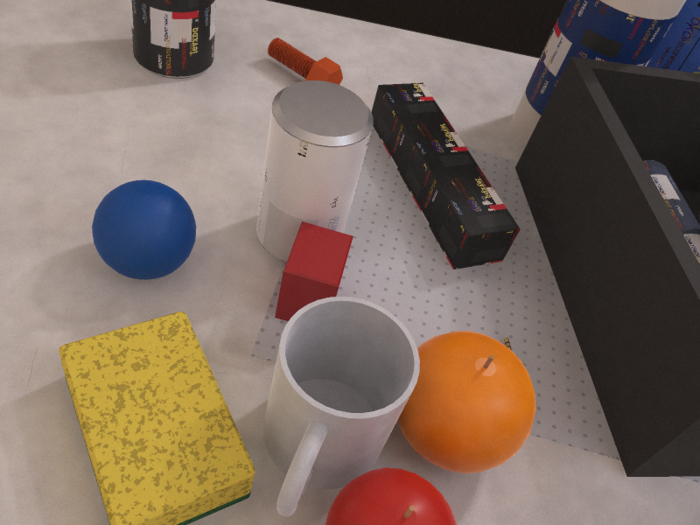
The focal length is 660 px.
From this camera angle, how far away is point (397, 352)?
373mm

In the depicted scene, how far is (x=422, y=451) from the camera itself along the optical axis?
1.249 feet

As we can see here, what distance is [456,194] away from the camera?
0.519 metres

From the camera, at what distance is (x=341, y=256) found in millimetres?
436

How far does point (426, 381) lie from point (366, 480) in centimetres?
6.6

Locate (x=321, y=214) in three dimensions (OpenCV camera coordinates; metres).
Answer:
(-0.019, -0.033, 0.451)

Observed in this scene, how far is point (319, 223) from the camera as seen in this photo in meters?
0.457

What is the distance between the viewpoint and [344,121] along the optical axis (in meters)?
0.417

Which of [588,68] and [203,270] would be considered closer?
[203,270]

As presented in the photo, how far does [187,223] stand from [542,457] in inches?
10.87

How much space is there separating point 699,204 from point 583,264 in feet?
0.725

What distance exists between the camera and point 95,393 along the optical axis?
1.187ft

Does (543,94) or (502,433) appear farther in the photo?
(543,94)

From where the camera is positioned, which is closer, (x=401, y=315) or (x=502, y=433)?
(x=502, y=433)

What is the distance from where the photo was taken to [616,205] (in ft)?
1.511

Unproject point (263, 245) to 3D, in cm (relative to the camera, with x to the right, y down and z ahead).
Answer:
(-6.4, -1.3, 49.1)

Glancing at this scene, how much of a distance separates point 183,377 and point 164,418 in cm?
2.7

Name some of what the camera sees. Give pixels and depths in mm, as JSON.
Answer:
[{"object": "sponge", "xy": [156, 424], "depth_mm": 357}, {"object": "box", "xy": [443, 177], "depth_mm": 530}, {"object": "mug", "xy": [340, 375], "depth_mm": 425}, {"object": "ball", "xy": [143, 229], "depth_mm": 412}]
